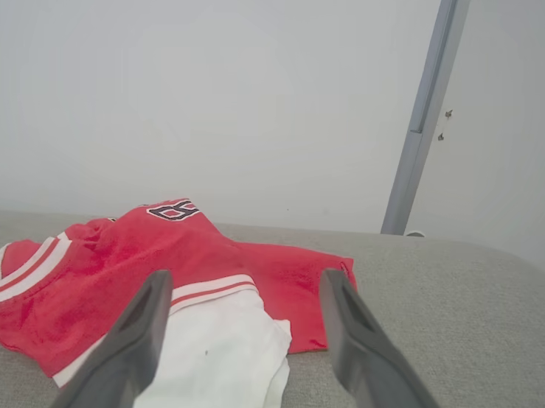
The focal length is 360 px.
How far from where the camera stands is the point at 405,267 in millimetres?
375

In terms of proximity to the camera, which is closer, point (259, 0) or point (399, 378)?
point (399, 378)

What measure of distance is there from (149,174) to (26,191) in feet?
0.729

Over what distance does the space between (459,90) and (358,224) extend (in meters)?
0.264

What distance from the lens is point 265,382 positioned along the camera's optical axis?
20.9 cm

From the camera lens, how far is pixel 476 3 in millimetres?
539

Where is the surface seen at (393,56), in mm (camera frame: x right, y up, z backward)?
(177, 217, -561)

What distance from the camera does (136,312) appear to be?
83 mm

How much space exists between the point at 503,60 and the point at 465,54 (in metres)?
0.058

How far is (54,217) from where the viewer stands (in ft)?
1.383

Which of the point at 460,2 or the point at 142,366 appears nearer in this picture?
the point at 142,366

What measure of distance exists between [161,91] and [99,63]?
9.8cm

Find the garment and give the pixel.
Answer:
(120, 283)

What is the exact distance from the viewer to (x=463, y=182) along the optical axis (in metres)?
0.642

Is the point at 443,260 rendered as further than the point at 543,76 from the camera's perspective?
No

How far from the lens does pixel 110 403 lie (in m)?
0.063

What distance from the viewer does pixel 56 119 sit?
55.2cm

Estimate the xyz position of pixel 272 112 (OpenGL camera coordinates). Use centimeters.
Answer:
(-0.1, 14.4, -58.0)
